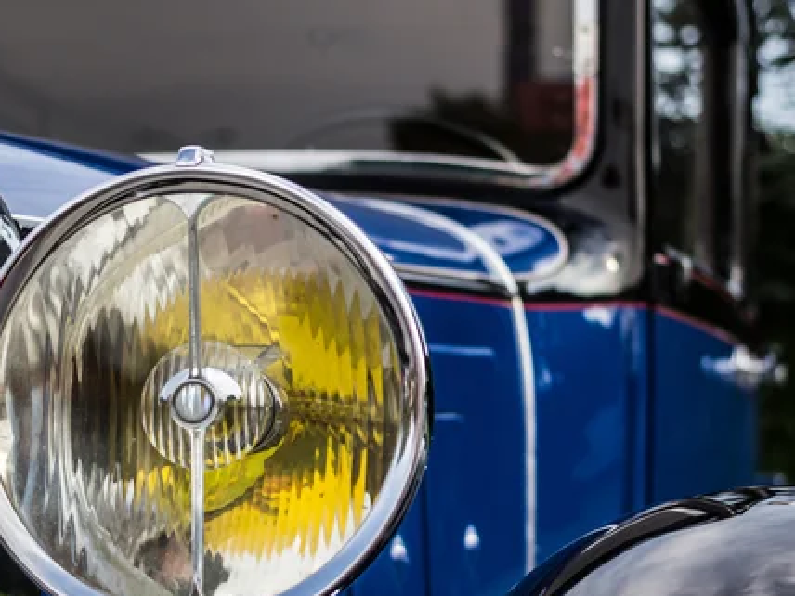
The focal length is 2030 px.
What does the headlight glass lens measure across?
0.216 m
